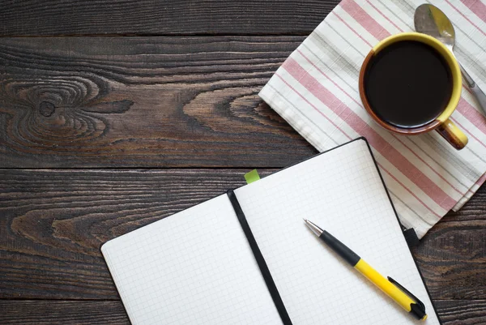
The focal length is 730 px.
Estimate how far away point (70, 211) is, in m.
0.655
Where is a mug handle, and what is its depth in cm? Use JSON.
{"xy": [453, 134], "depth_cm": 58.1}
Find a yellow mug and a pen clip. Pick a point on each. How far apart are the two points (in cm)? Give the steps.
Yellow mug: at (449, 108), depth ≈ 58.3 cm
Pen clip: at (408, 293), depth ≈ 60.8 cm
Gap in the image plane ≈ 15.4 cm
Depth gap = 60.8 - 58.3 = 2.5 cm
Straight-line distance = sqrt(gap in the image plane^2 + depth gap^2) = sqrt(15.4^2 + 2.5^2) = 15.6 cm
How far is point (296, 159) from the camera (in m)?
0.643
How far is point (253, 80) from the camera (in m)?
0.646
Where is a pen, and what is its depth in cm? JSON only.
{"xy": [372, 274], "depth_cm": 60.8}
